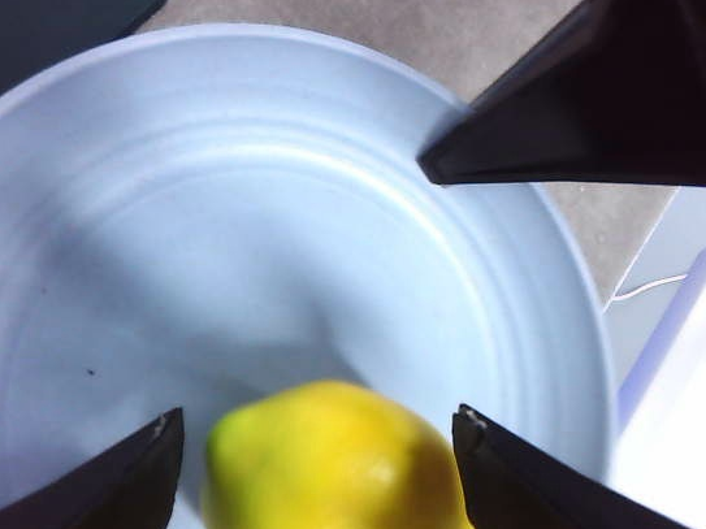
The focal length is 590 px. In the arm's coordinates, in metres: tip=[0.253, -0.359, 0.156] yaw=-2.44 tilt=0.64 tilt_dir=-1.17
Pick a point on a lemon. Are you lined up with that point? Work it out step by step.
Lemon: pixel (343, 508)
Spot straight below the gripper: (320, 426)
Offset right in the picture ≈ 0.003 m
Offset up in the picture ≈ -0.017 m
Picture right, in the arm's axes = (cos(yaw), sin(yaw)) = (cos(-2.44), sin(-2.44)) = (-0.764, -0.645)
Picture up, in the arm's axes = (-sin(yaw), cos(yaw)) = (0.645, -0.764)
Move = offset right · picture right + offset up · picture up = 0.003 · (-0.764, -0.645) + (-0.017) · (0.645, -0.764) = (-0.013, 0.011) m
Target = tip + move = (0.253, -0.359) + (-0.013, 0.011) = (0.240, -0.348) m
Distance to move = √((-0.013)² + 0.011²) = 0.017 m
Lined up (within 0.02 m)? 0.017 < 0.02, so yes
